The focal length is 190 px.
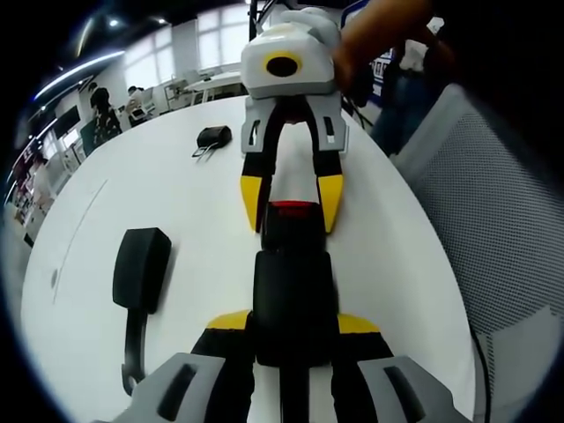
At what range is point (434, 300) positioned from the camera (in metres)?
0.123

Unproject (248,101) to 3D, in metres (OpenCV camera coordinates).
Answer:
(-0.044, -0.126, 0.154)

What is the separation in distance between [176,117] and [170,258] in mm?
547

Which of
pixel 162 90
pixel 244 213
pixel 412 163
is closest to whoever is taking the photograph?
pixel 244 213

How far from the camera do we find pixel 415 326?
4.39 inches

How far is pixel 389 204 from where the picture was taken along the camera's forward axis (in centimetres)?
19.6

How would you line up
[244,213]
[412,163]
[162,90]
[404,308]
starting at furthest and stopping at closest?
[162,90] → [412,163] → [244,213] → [404,308]

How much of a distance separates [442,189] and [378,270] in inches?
6.43

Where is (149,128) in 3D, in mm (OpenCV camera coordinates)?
(-482, -331, 427)

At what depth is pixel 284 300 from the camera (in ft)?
0.328

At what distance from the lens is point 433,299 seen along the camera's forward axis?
0.124 metres

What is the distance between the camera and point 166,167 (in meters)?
0.246

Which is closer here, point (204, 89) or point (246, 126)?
point (246, 126)

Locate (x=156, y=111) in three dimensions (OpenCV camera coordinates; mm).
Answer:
(-2985, -2526, 2701)

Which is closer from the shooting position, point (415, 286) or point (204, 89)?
point (415, 286)

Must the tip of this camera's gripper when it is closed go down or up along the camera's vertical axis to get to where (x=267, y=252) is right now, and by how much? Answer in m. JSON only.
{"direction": "up", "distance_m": 0.041}

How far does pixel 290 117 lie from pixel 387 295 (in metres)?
0.205

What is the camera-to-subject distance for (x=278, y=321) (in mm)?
94

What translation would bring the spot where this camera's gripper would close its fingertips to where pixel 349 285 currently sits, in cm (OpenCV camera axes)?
(4.2, -1.2, 2.3)

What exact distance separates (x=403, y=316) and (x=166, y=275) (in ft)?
0.676

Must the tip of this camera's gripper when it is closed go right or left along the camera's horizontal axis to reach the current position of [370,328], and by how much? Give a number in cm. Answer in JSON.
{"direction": "right", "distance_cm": 3.7}

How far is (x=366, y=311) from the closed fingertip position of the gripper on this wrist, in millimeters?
54

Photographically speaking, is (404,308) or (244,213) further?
(244,213)

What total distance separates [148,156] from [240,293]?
14.12 inches

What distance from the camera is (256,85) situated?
0.413ft

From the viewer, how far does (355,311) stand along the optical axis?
12.5 cm

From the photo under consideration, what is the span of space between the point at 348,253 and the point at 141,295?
0.178m
